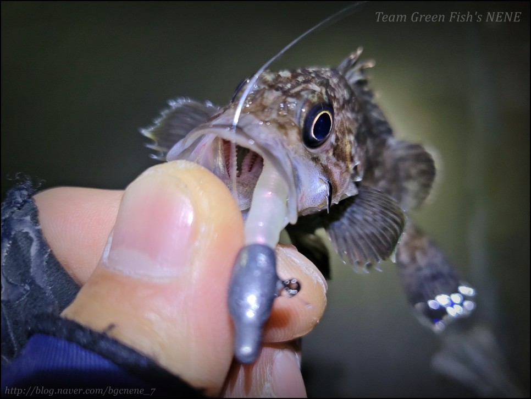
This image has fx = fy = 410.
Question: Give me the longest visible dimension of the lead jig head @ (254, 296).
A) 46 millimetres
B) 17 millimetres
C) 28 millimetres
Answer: B)

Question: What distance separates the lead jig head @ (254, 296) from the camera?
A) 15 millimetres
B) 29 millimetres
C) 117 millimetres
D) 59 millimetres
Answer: D)

